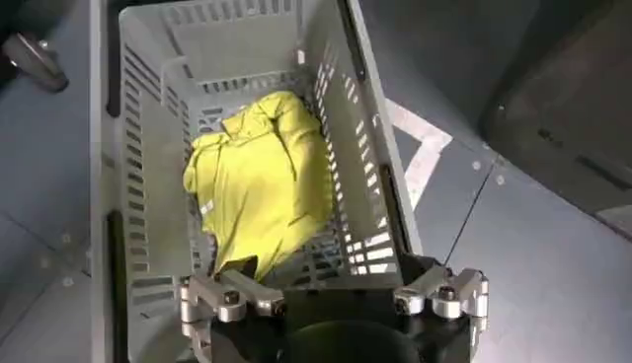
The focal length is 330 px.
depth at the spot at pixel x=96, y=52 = 14.6 in
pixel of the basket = x=370, y=149
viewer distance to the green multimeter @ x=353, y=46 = no green multimeter in view
